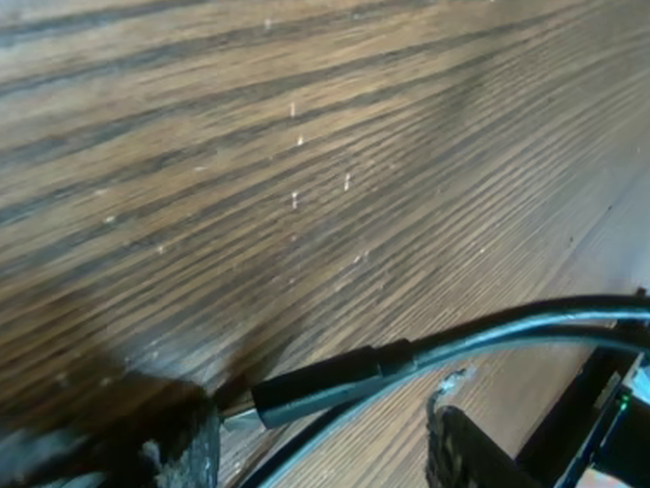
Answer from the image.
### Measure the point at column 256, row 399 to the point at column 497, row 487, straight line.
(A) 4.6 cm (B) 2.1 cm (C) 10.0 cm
(A) 4.6 cm

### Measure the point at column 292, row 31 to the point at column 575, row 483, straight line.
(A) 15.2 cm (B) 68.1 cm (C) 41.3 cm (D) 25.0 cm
(C) 41.3 cm

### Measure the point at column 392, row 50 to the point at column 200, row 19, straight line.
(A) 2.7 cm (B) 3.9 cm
(B) 3.9 cm

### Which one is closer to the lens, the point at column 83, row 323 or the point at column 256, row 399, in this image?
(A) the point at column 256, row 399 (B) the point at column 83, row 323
(B) the point at column 83, row 323

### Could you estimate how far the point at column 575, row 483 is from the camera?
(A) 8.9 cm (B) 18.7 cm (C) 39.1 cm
(C) 39.1 cm

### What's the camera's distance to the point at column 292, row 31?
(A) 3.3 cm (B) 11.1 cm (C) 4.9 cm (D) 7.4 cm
(D) 7.4 cm

